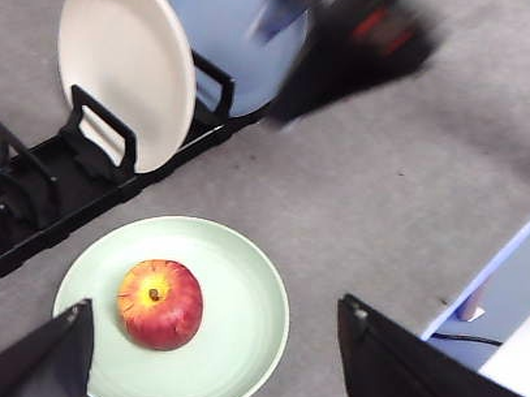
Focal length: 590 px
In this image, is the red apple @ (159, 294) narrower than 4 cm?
No
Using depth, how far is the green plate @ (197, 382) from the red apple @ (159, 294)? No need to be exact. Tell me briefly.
Straight line: 8 cm.
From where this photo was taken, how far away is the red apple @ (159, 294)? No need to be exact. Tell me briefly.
It's 48 cm away.
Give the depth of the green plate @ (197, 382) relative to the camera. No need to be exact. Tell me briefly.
It's about 49 cm away.
